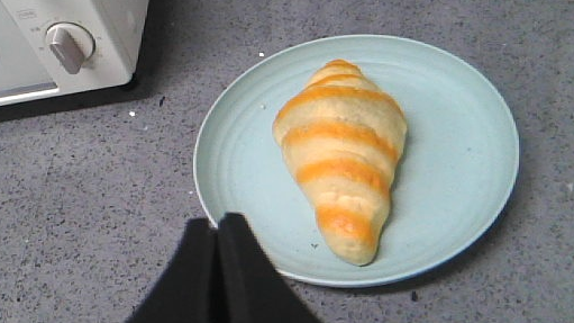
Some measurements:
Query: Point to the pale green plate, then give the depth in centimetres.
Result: [454, 188], 33 cm
